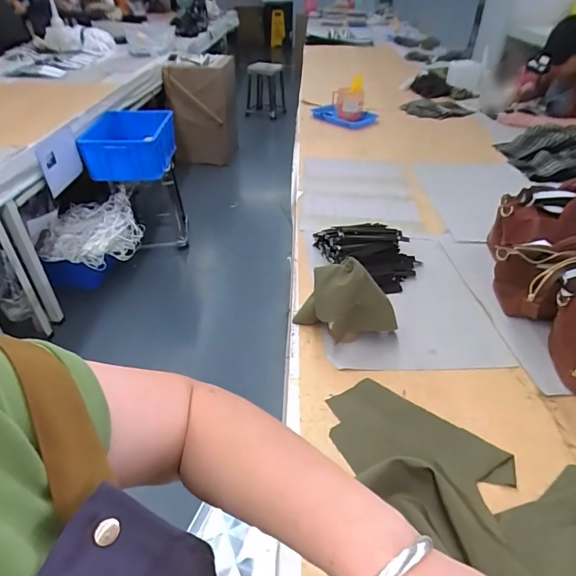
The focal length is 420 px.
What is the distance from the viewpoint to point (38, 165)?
1.556m

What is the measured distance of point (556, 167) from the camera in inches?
53.37

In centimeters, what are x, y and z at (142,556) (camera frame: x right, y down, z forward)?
(-7.4, 13.8, 21.4)

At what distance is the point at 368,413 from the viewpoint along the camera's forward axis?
27.65 inches

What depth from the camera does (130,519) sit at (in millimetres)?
214

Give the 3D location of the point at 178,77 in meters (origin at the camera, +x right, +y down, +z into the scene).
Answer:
(-0.650, -1.254, 2.487)

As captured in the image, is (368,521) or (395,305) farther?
(395,305)

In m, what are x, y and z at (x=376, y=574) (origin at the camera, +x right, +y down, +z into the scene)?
(0.044, 0.143, 0.208)

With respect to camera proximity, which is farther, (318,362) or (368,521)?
(318,362)

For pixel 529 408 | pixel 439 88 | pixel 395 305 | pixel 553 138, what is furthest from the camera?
pixel 439 88

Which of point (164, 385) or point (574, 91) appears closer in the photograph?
point (164, 385)

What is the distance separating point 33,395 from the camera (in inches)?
8.48

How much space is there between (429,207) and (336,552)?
117.7 centimetres

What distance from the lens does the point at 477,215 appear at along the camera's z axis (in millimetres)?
1400

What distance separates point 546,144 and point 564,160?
16.3 cm

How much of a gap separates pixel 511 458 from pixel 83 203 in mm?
2064

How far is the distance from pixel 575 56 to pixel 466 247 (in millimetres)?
1061

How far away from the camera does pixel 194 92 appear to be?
2478mm

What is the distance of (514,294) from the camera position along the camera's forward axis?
0.885m

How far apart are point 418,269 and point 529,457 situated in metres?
0.485

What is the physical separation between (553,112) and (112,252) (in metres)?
2.097

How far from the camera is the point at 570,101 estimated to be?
1.723 m

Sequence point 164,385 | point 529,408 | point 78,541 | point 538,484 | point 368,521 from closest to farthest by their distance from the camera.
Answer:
1. point 78,541
2. point 368,521
3. point 164,385
4. point 538,484
5. point 529,408
